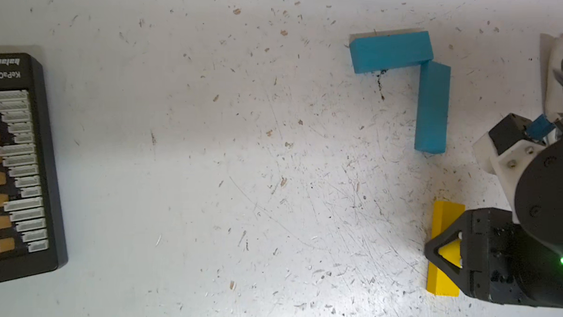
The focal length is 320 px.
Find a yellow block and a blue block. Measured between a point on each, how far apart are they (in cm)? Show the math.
Yellow block: pixel (442, 209), depth: about 33.3 cm
Blue block: pixel (433, 74), depth: about 34.0 cm
Difference in the image plane: about 13.5 cm
Depth difference = 34.0 - 33.3 = 0.7 cm
Straight-line distance = sqrt(difference in the image plane^2 + depth difference^2) = sqrt(13.5^2 + 0.7^2) = 13.5 cm
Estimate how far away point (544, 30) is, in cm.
42.3
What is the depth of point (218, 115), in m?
0.28
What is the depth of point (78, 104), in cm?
24.4
